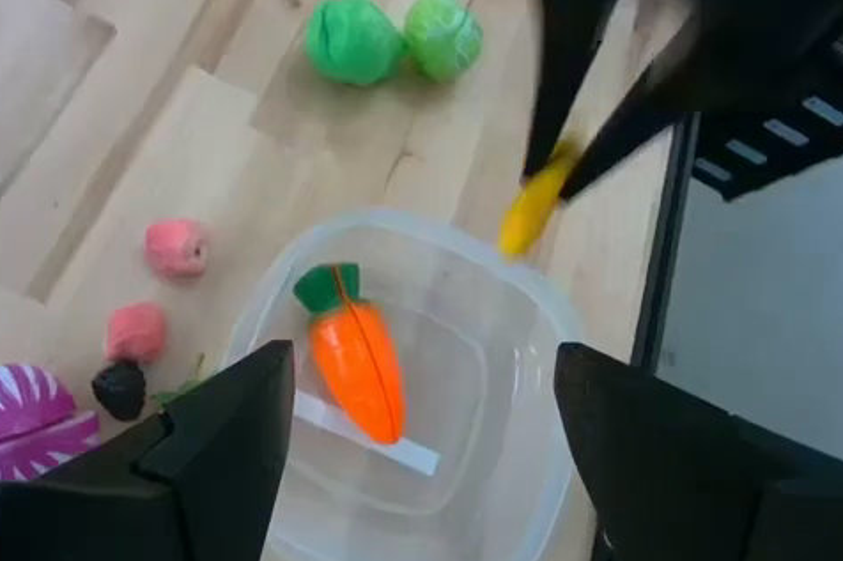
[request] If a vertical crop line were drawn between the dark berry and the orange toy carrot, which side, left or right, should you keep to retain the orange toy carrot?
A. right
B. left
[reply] A.
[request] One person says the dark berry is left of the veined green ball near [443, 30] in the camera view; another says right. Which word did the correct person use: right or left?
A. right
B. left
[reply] B.
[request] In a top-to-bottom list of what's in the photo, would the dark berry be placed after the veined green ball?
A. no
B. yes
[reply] B.
